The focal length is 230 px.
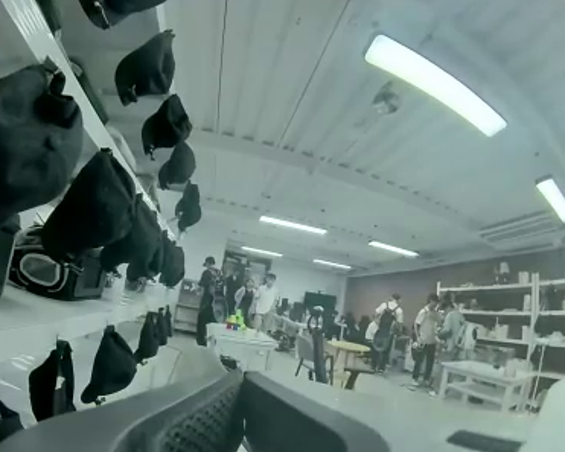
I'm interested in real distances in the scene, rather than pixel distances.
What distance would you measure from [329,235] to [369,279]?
142.7 cm

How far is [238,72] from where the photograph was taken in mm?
1754

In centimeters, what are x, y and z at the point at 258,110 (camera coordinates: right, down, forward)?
(-20.7, -113.1, 216.3)

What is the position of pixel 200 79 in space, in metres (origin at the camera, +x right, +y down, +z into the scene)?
(-0.667, -1.315, 1.810)

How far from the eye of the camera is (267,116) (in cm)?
223.4

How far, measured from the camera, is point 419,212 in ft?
11.597

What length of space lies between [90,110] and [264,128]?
7.358 ft

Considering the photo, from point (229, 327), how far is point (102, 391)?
1954 millimetres

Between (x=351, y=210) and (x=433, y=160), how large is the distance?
1.636m

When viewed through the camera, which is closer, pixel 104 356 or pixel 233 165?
pixel 104 356

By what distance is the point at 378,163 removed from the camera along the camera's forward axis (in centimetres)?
272.8

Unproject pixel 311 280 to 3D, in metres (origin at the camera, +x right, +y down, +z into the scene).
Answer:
(0.606, 1.101, 4.628)

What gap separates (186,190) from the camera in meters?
1.325

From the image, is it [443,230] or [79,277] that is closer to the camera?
[79,277]

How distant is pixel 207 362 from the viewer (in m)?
1.178

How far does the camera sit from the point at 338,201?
3694mm

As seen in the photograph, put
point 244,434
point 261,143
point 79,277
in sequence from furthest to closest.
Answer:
point 261,143
point 79,277
point 244,434

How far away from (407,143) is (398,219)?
1930mm

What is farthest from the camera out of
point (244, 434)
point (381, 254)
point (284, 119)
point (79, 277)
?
point (381, 254)

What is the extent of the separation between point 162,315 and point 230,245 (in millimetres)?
3487

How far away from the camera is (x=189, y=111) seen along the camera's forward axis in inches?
86.10

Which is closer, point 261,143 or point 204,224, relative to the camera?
point 261,143

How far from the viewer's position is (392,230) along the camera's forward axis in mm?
4414
